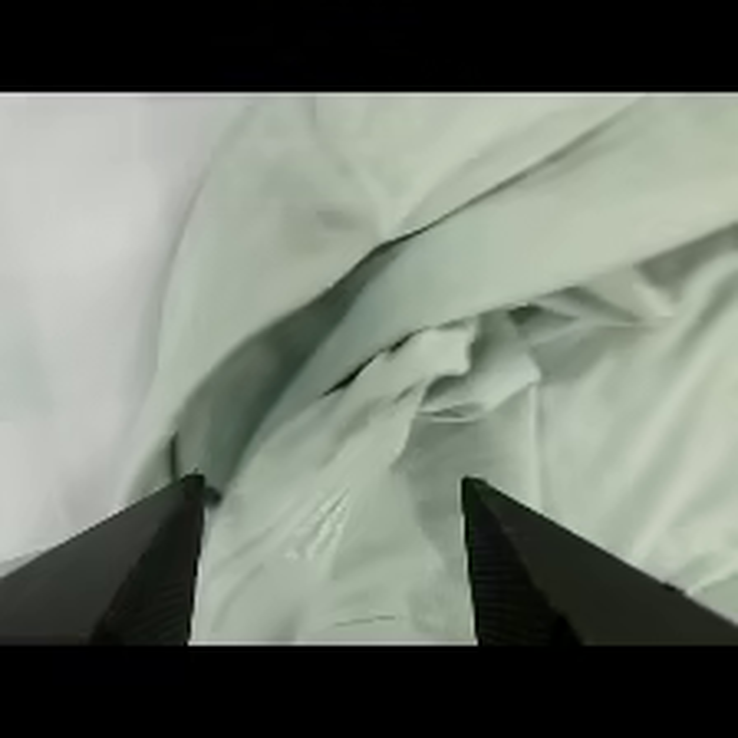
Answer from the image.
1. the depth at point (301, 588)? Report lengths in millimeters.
268 mm.
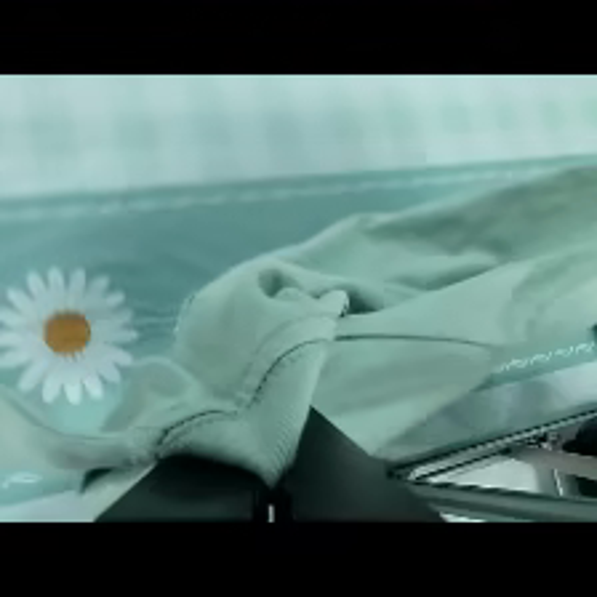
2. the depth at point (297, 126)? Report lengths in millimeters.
686 mm.
